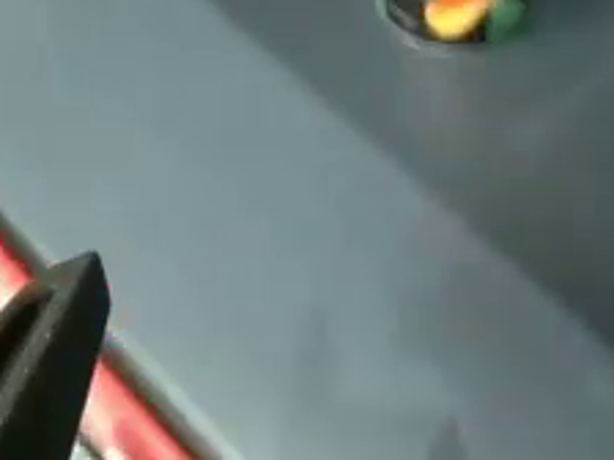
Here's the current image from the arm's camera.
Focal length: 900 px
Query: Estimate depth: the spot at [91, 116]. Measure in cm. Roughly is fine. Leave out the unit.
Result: 38
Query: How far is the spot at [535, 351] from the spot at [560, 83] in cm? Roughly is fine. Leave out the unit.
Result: 12
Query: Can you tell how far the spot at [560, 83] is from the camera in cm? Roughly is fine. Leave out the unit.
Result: 37
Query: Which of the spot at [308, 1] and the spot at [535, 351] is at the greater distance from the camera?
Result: spot at [308, 1]
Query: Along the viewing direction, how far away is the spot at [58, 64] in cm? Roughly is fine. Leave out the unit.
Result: 39
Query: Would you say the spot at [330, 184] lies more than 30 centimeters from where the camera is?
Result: yes
